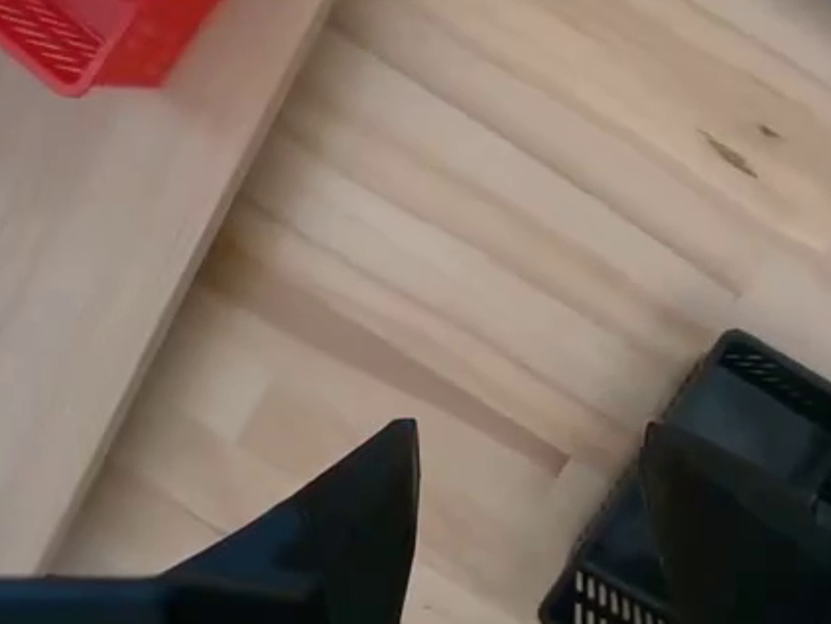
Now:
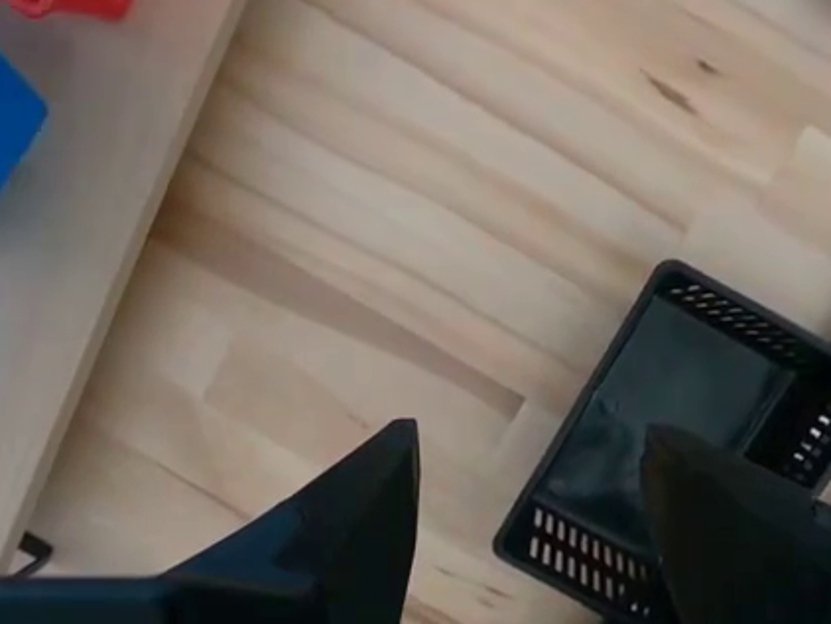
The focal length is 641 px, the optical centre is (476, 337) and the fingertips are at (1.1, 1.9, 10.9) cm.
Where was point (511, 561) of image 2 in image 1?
out of view
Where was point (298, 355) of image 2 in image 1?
[336, 402]
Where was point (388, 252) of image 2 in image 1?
[436, 303]
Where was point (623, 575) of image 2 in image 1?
out of view
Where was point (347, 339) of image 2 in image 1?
[389, 389]
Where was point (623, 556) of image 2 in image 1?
[664, 623]
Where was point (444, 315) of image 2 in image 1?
[489, 369]
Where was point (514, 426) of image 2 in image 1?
[558, 485]
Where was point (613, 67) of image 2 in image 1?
[670, 126]
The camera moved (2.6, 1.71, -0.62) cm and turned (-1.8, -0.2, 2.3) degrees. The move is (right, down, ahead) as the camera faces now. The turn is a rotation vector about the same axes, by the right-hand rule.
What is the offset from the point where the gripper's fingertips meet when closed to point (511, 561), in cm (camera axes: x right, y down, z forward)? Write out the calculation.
Same point in image 1: out of view, so can't triangulate
Estimated depth ≈ 29.4 cm
Right of the camera = (x - centre x) · depth / focal length = (511 - 476) · 29.4 / 641 = 1.6 cm
Down from the camera = (y - centre y) · depth / focal length = (561 - 337) · 29.4 / 641 = 10.3 cm
Offset = (right, down, depth) - fingertips = (1.6, 10.3, 29.4) - (1.1, 1.9, 10.9) = (0.5, 8.4, 18.5) cm
Between the fingers? no
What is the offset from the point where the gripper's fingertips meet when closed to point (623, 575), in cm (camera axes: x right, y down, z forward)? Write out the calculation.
Same point in image 1: out of view, so can't triangulate
Estimated depth ≈ 32.3 cm
Right of the camera = (x - centre x) · depth / focal length = (623 - 476) · 32.3 / 641 = 7.4 cm
Down from the camera = (y - centre y) · depth / focal length = (575 - 337) · 32.3 / 641 = 12.0 cm
Offset = (right, down, depth) - fingertips = (7.4, 12.0, 32.3) - (1.1, 1.9, 10.9) = (6.3, 10.1, 21.4) cm
Between the fingers? no
